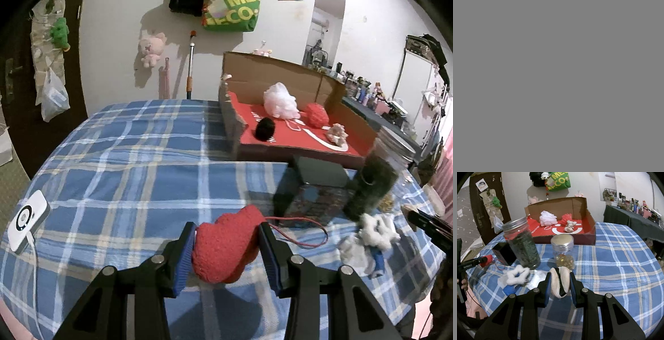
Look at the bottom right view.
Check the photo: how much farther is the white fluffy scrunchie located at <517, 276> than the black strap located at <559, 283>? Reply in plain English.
Subtracting the depth of the black strap located at <559, 283> from that of the white fluffy scrunchie located at <517, 276> gives 5.9 cm.
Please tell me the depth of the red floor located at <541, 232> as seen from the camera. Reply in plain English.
The image puts the red floor located at <541, 232> at a depth of 35.2 cm.
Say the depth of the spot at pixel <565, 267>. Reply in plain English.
The spot at pixel <565, 267> is at a depth of 13.0 cm.
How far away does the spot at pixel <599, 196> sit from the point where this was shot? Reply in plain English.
Along the camera's viewing axis, the spot at pixel <599, 196> is 85.9 cm out.
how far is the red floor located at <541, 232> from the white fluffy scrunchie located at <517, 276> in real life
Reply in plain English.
The vector from the white fluffy scrunchie located at <517, 276> to the red floor located at <541, 232> has a length of 24.2 cm.
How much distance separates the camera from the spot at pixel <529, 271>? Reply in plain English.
The camera sees the spot at pixel <529, 271> at a depth of 17.2 cm.
